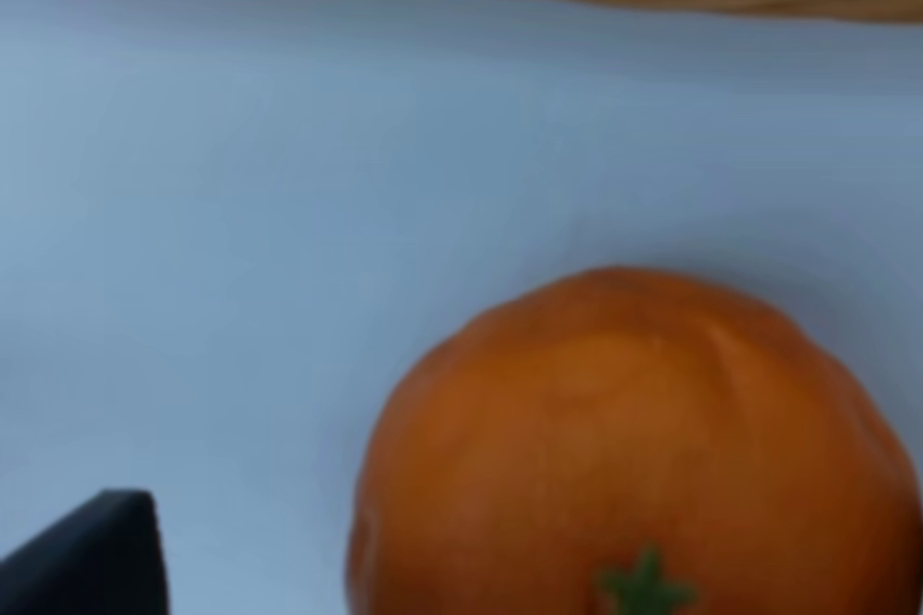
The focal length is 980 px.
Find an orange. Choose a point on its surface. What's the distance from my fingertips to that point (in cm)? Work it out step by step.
Where the fingertips would meet: at (555, 532), depth ≈ 12.0 cm
Orange: at (636, 454), depth ≈ 10.9 cm
Ahead = object depth − fingertip depth = 10.9 − 12.0 = -1.1 cm
Right of the fingertips ≈ 0.8 cm
Down from the fingertips ≈ -1.1 cm
Total distance = √(ahead² + right² + down²) = √((-1.1)² + 0.8² + (-1.1)²) = 1.7 cm
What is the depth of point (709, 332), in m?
0.116
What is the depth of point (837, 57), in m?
0.175
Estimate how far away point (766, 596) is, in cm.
10.6
